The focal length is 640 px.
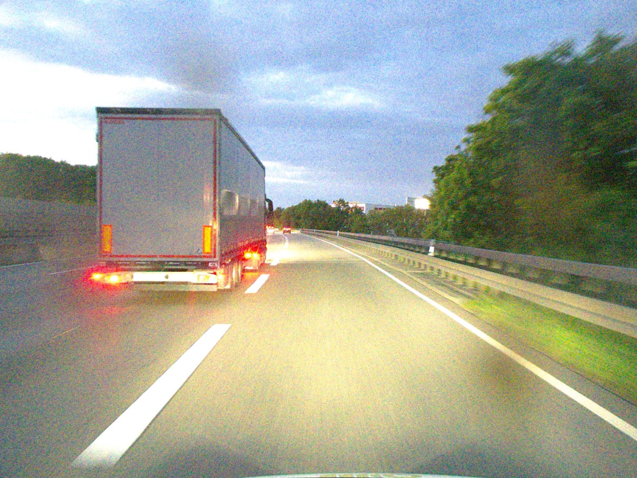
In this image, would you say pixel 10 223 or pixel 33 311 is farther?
pixel 10 223

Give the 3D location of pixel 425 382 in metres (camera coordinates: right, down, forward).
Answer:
(1.12, 1.43, 6.68)

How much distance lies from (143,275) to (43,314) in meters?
2.96

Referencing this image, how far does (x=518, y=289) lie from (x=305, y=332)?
4213 mm

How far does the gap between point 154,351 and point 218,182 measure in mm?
5387

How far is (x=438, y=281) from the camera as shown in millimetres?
18848

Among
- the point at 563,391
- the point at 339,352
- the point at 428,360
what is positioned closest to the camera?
the point at 563,391

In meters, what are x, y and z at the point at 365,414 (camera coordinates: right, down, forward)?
(0.40, 1.43, 5.51)

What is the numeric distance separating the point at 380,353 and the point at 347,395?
2.26 metres

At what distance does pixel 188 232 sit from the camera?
12.1 meters

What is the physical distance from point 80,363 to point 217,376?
1.87 metres

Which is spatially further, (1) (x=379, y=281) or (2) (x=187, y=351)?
(1) (x=379, y=281)

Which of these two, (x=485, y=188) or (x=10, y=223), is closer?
(x=485, y=188)

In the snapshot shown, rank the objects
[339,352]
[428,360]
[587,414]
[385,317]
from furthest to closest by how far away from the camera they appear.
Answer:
[385,317], [339,352], [428,360], [587,414]

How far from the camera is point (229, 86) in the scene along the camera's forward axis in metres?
12.0

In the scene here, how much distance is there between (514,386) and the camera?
6.50 metres

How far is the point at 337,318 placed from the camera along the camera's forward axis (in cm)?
1159

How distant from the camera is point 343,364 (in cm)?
751

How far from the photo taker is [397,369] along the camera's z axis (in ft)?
24.1

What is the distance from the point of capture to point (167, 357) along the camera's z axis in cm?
788

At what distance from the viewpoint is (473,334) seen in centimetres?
976

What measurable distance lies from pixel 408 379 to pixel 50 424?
139 inches

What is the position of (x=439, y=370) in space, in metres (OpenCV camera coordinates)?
(1.39, 1.43, 7.33)
